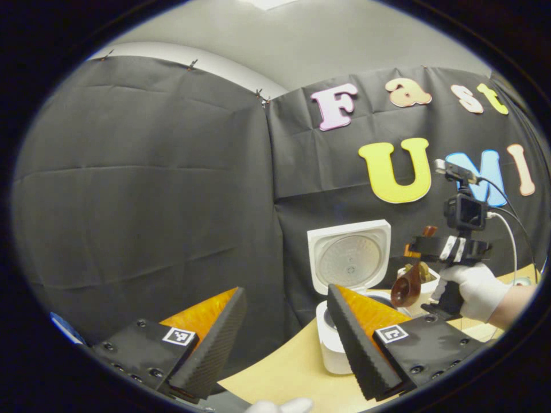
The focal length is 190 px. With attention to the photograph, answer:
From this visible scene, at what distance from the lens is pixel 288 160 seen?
108.7 centimetres

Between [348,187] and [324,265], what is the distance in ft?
1.695

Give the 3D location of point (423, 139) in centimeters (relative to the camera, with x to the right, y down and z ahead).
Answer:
(70.5, -37.1, 60.5)

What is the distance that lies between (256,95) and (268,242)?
1.238 metres

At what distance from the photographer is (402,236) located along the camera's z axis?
2.348 ft

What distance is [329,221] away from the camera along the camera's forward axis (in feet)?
3.085

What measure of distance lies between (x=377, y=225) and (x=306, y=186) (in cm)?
58.5

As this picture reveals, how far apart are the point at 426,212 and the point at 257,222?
2.847ft

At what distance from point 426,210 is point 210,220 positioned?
0.992 m

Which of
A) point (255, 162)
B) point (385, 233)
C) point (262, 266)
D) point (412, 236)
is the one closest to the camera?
point (385, 233)

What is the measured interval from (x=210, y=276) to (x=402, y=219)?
0.920 metres

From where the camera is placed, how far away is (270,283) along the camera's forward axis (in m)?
0.958

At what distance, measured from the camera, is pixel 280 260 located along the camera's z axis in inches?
41.72

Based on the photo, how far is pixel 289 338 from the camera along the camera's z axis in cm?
94.8

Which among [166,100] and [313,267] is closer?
[313,267]

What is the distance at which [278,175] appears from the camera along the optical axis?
1122mm

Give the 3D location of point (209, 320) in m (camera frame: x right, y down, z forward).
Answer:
(-0.043, 0.081, 0.089)

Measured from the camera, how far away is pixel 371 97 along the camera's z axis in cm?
77.0

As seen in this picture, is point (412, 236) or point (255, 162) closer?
point (412, 236)

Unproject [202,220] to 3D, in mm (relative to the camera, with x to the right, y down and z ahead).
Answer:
(-306, 66, 727)

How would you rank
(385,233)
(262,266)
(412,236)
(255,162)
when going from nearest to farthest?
1. (385,233)
2. (412,236)
3. (262,266)
4. (255,162)

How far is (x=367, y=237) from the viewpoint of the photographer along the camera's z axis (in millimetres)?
489

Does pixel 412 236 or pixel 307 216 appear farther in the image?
pixel 307 216
